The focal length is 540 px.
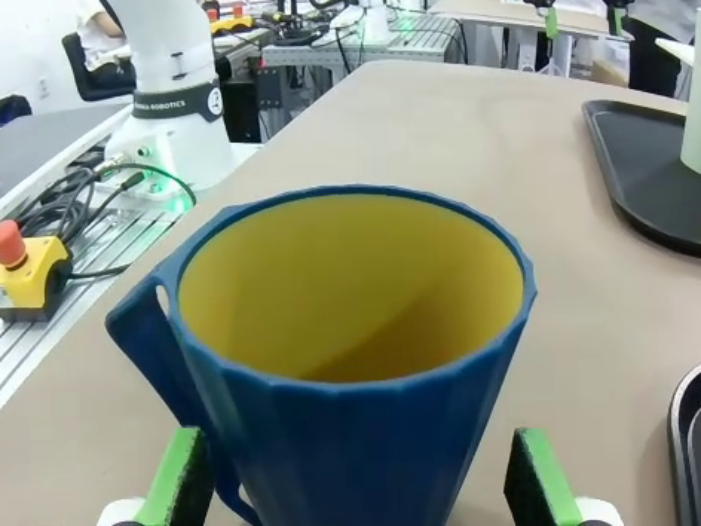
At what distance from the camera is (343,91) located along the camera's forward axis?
0.644 metres

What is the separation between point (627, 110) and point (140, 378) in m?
0.602

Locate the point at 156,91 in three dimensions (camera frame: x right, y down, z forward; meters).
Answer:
(-0.250, -0.225, 0.644)

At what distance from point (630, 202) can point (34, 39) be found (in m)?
3.186

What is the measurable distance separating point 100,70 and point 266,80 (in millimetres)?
982

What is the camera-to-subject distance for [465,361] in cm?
8.7

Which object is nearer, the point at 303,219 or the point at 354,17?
the point at 303,219

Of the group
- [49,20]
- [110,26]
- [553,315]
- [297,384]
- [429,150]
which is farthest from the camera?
[49,20]

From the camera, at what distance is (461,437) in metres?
0.102

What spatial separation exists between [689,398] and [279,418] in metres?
0.209

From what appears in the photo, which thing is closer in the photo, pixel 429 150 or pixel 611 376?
pixel 611 376

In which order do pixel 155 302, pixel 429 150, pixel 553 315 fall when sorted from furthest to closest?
pixel 429 150
pixel 553 315
pixel 155 302

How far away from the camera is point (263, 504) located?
12.6cm

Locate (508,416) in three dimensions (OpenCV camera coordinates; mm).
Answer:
(71, 68, 226)

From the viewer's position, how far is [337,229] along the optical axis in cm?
15.0

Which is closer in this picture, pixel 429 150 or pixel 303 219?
pixel 303 219

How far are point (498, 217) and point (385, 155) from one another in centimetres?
13.6

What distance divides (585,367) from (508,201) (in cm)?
17.7

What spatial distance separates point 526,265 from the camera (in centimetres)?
11.2

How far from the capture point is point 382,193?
0.145m

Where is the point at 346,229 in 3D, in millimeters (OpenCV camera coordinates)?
(-1, -9, 150)

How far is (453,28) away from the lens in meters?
1.925

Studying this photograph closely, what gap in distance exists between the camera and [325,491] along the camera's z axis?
10.4 centimetres
